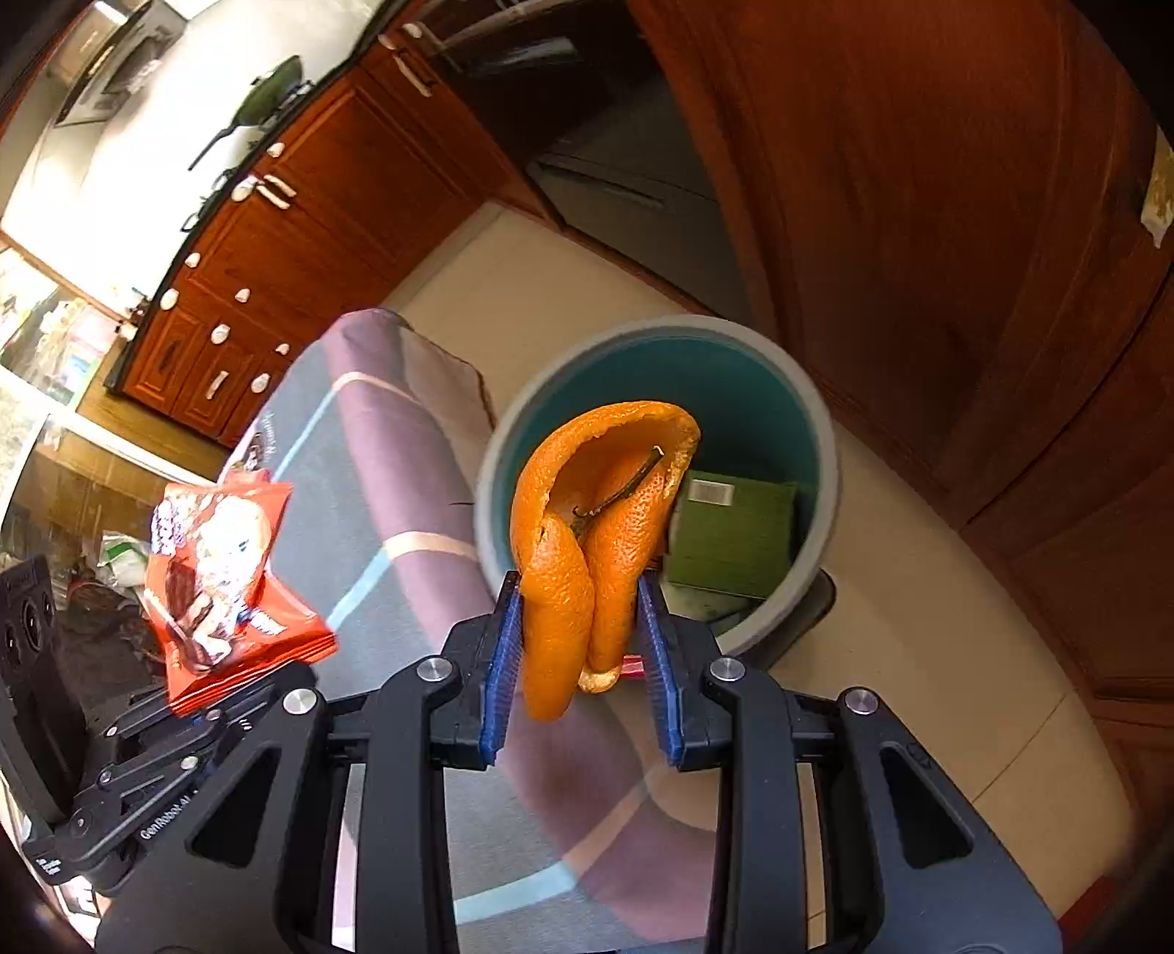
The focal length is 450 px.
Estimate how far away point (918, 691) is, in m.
0.421
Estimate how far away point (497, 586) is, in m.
0.277
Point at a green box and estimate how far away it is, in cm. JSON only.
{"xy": [731, 525], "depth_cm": 35.0}
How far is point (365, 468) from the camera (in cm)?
30.6
